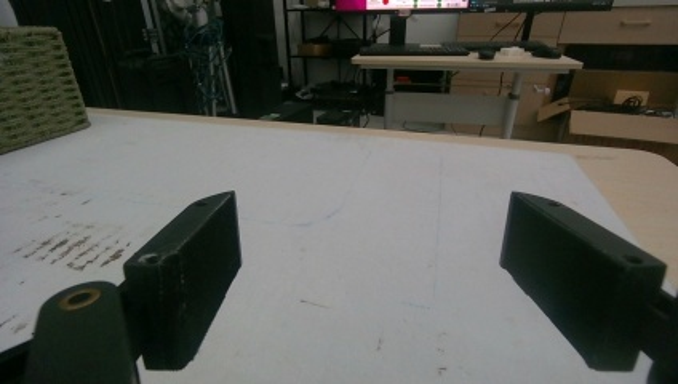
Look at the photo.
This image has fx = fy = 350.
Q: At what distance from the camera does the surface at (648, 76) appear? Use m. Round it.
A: 1.82 m
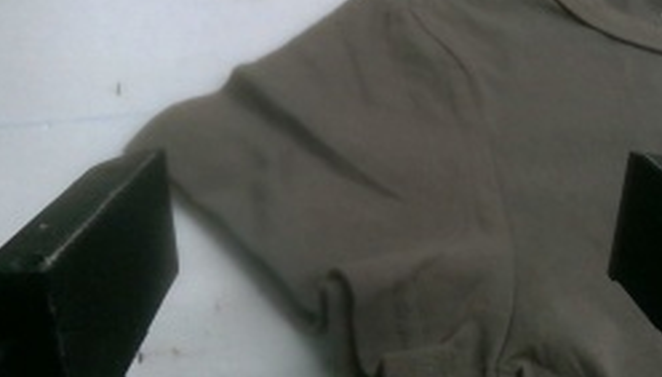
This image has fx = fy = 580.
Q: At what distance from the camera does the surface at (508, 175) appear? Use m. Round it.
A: 0.19 m
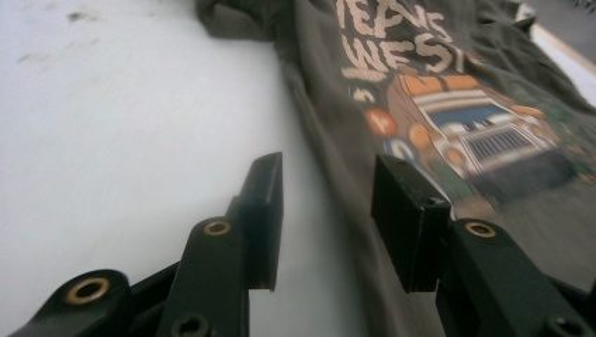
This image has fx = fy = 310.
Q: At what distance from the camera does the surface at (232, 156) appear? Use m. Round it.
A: 0.14 m
